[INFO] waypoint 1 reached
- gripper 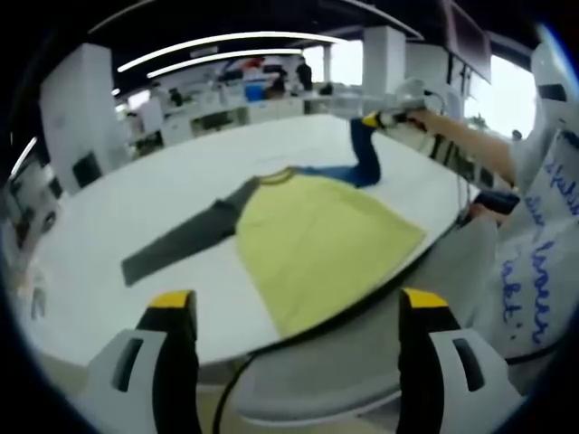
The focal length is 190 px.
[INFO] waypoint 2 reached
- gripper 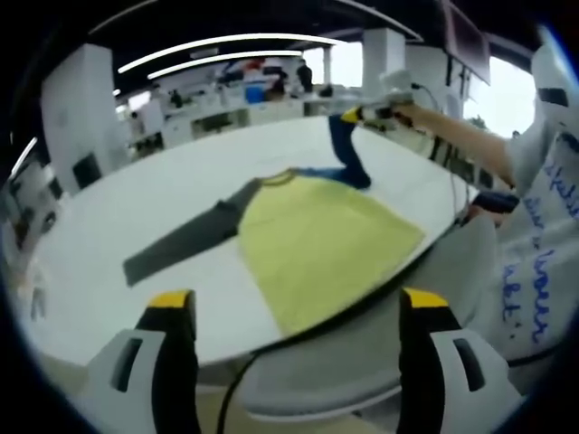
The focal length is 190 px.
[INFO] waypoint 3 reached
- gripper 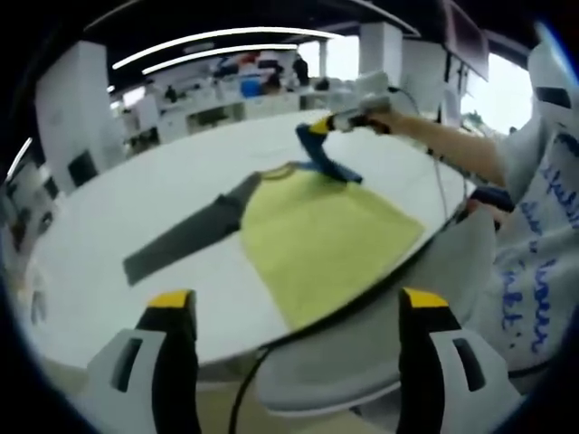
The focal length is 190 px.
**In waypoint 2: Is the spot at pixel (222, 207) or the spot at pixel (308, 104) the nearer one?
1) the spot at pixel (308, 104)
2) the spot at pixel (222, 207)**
2

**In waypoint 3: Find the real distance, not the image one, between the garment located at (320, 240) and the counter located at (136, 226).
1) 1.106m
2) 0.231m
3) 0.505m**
3

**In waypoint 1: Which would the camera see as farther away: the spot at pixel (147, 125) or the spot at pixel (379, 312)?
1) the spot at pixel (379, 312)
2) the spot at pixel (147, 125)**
2

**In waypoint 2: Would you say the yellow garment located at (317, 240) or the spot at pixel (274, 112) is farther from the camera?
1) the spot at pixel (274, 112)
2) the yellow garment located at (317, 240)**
1

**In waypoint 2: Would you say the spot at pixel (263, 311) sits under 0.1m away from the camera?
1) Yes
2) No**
2

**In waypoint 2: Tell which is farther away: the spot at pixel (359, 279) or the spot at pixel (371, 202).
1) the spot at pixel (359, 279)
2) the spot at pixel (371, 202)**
2

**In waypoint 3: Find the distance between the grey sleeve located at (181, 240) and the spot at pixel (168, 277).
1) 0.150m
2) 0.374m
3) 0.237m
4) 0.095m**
4

